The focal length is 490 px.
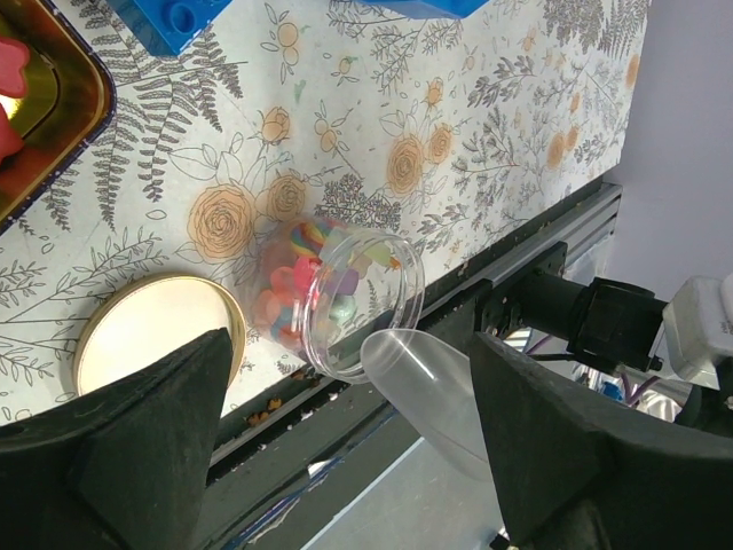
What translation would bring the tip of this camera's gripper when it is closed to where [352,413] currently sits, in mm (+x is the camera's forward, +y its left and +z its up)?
(235, 6, -88)

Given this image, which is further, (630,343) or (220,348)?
(630,343)

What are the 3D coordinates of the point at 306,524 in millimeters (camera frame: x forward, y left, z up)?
(375, 47, -192)

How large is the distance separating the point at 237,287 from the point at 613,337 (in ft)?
1.18

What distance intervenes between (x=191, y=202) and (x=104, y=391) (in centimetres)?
15.3

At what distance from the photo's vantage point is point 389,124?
0.32 metres

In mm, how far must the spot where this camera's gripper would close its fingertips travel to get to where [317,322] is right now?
105

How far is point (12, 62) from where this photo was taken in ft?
0.49

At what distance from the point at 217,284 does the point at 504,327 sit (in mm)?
373

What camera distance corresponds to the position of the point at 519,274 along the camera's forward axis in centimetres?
53.5

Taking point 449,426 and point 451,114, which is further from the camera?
point 451,114

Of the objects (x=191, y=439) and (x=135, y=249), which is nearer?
(x=191, y=439)

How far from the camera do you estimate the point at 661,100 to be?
2.208 feet

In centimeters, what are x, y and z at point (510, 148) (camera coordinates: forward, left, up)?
(45.0, -13.0, 11.5)

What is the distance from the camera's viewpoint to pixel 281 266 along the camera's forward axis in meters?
0.26

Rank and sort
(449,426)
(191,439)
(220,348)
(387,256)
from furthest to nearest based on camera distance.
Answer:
(387,256)
(449,426)
(220,348)
(191,439)

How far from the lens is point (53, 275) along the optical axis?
0.639ft

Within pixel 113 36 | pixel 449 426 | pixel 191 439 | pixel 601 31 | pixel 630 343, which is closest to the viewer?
pixel 191 439

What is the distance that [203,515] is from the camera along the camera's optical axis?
0.30 metres

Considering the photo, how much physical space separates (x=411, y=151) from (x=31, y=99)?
0.766ft

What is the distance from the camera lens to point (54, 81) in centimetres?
17.0

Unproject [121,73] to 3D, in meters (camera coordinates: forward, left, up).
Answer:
(0.193, 0.097, 0.080)

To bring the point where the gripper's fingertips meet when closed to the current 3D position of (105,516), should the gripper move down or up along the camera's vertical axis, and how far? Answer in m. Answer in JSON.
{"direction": "down", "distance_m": 0.017}

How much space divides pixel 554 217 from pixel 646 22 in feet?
0.88

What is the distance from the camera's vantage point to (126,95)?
0.20 meters

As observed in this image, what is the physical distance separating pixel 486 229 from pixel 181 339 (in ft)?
1.00

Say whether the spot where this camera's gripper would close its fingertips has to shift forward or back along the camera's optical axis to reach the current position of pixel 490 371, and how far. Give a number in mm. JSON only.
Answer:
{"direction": "back", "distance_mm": 20}
